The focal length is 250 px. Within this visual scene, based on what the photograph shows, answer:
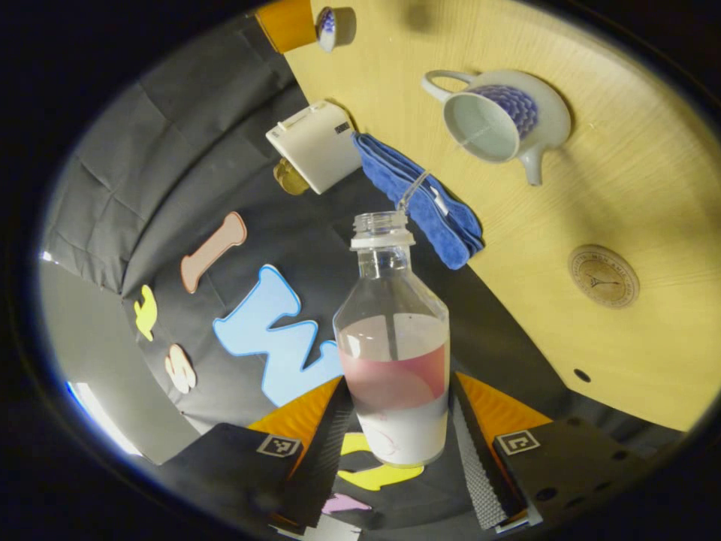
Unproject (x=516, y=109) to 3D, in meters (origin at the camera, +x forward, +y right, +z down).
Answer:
(0.086, 0.085, -0.109)

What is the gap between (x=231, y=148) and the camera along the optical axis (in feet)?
2.231

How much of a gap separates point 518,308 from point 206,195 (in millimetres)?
1035

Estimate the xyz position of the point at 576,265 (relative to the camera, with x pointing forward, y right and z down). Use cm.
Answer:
(20.7, 26.3, -0.8)

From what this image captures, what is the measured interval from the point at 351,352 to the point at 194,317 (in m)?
0.790

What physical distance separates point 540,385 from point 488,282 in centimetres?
36.7

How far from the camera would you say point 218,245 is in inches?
26.04

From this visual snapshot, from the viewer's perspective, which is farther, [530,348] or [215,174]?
[215,174]

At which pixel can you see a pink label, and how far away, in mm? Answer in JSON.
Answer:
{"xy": [398, 380], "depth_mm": 97}

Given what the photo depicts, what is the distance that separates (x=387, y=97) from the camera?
274 mm

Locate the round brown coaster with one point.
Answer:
[603, 276]

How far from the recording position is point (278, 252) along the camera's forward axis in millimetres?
614

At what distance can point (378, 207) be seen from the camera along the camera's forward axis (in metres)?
0.582

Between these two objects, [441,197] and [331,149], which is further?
[331,149]

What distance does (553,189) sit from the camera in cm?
17.0

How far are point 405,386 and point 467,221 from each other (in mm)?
351

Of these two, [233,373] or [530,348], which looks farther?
[233,373]

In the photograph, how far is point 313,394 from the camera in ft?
0.367

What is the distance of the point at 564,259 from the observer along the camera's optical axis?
0.224 m
